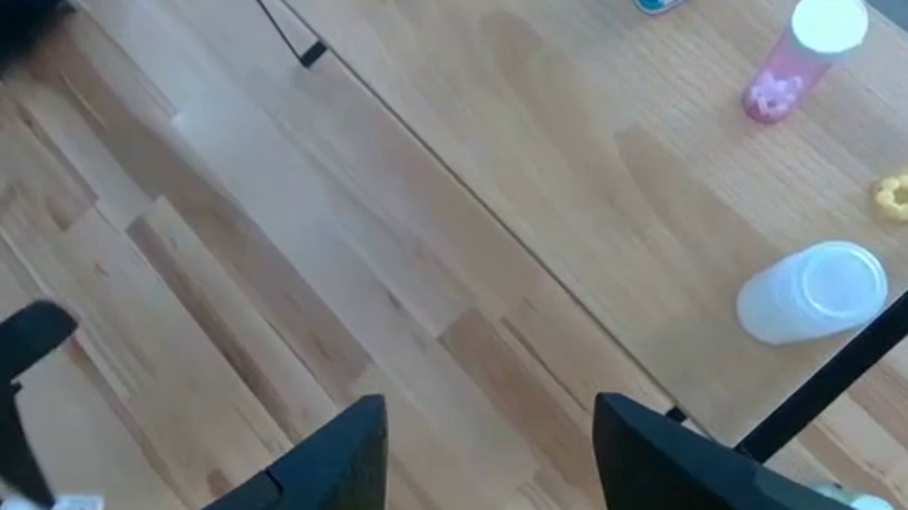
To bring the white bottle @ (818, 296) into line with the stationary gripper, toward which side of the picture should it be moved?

left

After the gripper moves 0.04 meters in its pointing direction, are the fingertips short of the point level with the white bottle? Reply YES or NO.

YES

